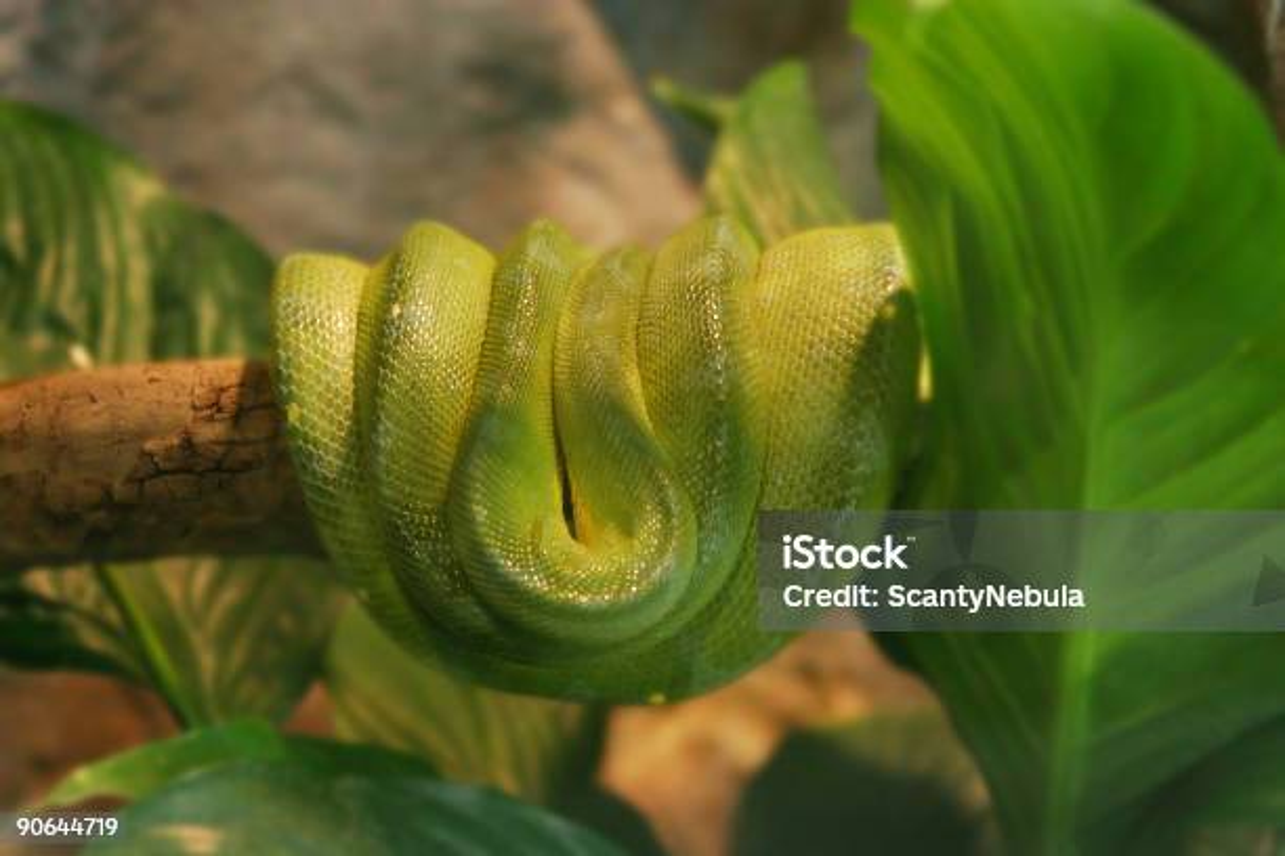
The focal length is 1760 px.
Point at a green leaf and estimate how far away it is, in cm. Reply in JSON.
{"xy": [213, 754], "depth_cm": 55.4}
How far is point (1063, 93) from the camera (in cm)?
44.9
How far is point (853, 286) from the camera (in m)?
0.54
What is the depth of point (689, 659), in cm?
53.8
